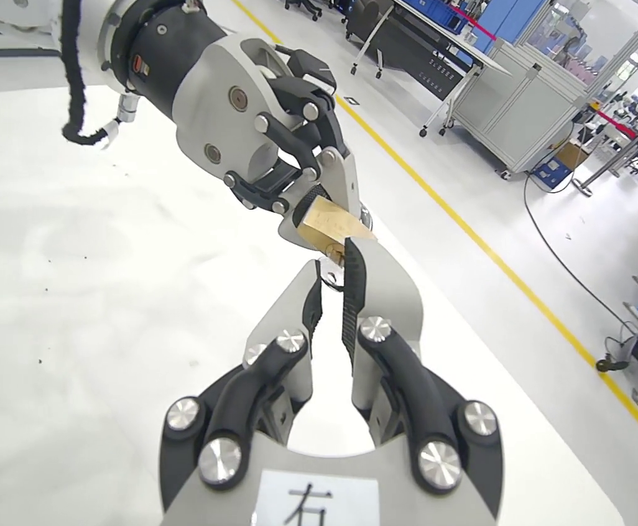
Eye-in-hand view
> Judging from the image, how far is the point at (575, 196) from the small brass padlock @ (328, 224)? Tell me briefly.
Roughly 4.47 m.
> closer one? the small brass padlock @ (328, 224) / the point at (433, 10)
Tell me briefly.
Should be the small brass padlock @ (328, 224).
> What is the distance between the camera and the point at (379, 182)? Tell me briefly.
Looks like 2.02 m.
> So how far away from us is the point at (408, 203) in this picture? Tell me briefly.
1.99 m.
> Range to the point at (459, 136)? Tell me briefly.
Somewhere near 3.04 m.
